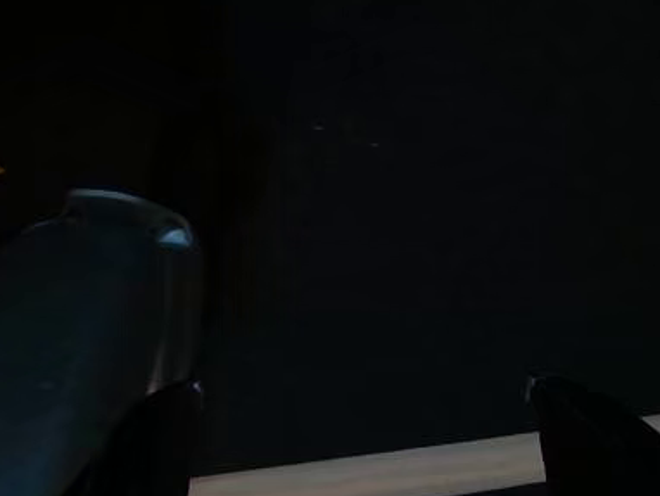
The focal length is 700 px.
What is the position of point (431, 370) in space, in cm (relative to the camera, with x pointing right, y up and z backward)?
(9.6, -11.8, -67.1)

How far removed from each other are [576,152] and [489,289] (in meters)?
0.147

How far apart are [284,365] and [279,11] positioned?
319mm

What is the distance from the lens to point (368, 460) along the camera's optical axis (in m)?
0.686

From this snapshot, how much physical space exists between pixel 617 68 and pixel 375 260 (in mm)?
277

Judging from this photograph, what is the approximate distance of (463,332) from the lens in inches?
26.38

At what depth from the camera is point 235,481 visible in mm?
686

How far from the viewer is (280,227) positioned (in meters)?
0.646

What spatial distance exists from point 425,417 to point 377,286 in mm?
137

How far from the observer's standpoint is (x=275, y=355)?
26.05 inches

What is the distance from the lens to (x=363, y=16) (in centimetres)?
62.8

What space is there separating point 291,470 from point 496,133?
1.240ft

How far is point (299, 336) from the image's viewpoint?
2.171 feet

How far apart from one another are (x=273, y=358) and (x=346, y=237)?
13.4 centimetres

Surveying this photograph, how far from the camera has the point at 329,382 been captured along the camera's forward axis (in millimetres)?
671

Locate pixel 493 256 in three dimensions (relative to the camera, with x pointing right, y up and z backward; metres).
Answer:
(0.152, -0.009, -0.662)

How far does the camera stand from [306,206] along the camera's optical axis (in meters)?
0.645

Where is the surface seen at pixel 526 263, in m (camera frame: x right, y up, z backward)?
(0.183, -0.015, -0.665)
